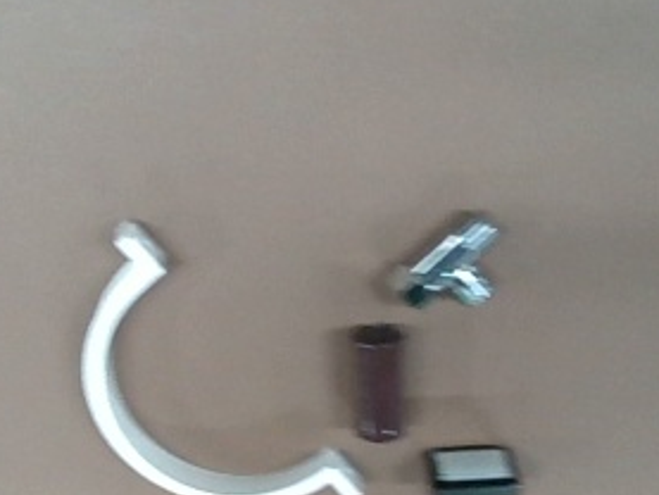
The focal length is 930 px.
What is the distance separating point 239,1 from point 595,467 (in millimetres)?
336

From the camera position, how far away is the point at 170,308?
19.94 inches

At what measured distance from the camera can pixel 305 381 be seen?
0.524 metres

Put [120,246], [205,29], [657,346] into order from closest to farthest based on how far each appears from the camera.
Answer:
[205,29] → [120,246] → [657,346]

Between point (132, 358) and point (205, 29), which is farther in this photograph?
point (132, 358)

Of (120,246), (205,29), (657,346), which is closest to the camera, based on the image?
(205,29)

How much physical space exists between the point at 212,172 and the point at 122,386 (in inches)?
5.32

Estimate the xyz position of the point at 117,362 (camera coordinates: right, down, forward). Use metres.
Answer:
(-0.120, 0.065, 0.515)

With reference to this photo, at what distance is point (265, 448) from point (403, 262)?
5.44 inches

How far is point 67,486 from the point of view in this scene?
0.537 meters

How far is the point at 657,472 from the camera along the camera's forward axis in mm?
551

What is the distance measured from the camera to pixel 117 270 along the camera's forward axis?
0.499 m

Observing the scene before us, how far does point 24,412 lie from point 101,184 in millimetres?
145

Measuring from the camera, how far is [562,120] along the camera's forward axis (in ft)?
1.592

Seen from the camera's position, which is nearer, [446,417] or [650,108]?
[650,108]

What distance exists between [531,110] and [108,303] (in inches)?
9.51

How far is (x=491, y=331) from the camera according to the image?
51.9 centimetres

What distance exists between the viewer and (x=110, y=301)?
48.9 cm

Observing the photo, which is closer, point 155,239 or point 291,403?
point 155,239

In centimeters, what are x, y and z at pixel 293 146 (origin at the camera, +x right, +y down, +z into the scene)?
(-1.8, -5.1, 48.3)

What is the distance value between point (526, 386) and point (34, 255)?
28.5 cm

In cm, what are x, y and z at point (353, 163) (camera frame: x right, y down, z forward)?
(1.2, -4.3, 48.7)

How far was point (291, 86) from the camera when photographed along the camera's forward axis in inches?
18.67
